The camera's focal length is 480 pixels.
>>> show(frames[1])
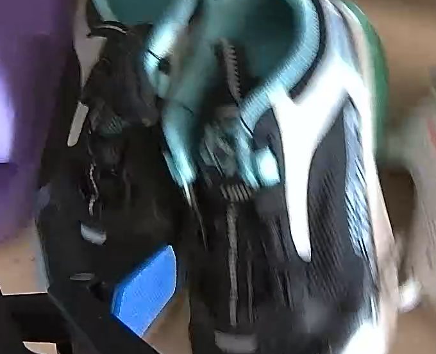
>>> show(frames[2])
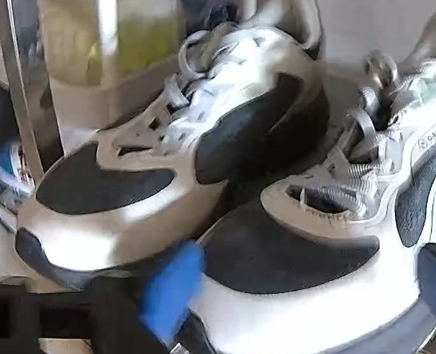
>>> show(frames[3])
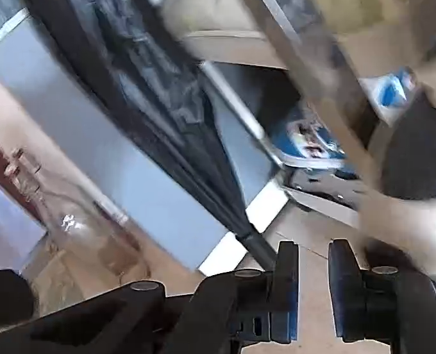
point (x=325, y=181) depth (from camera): 21 in
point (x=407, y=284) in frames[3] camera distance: 3 in
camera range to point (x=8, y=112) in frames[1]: 10 in
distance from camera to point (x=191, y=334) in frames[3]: 3 in
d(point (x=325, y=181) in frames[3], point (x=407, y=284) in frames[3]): 18 in
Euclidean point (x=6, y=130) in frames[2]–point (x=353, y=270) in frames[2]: 20 in
